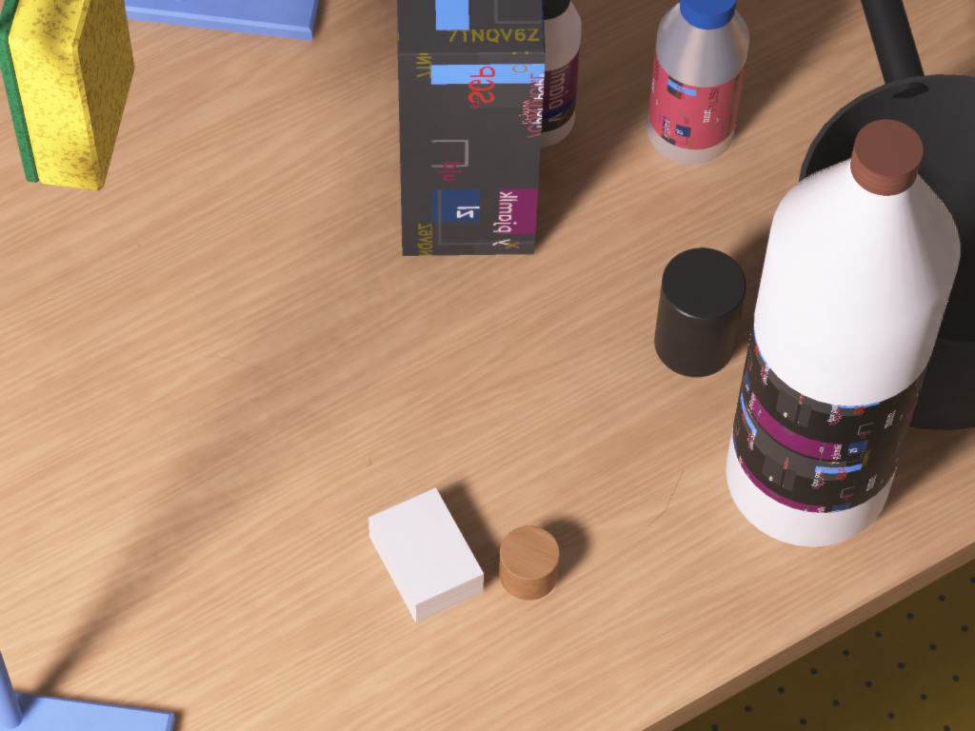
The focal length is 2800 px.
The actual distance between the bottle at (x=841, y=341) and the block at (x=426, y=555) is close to 0.9 ft.
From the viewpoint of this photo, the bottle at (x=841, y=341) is 4.2 ft away.
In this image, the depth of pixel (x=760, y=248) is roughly 5.2 ft.
